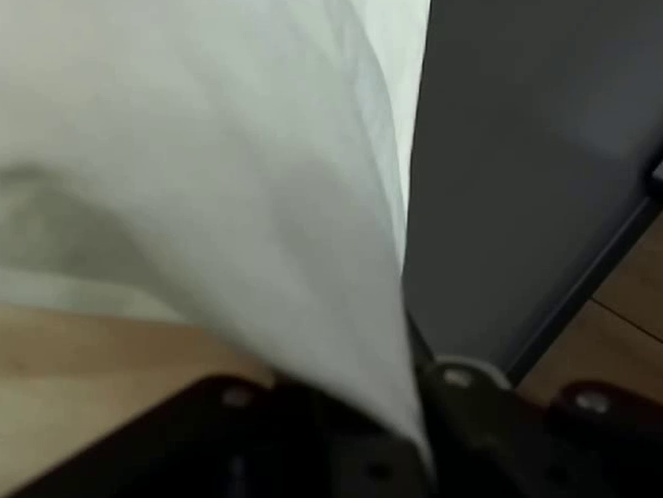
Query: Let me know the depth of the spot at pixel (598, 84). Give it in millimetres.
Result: Estimated at 1946 millimetres.
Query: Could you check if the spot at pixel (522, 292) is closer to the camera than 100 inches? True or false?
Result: True
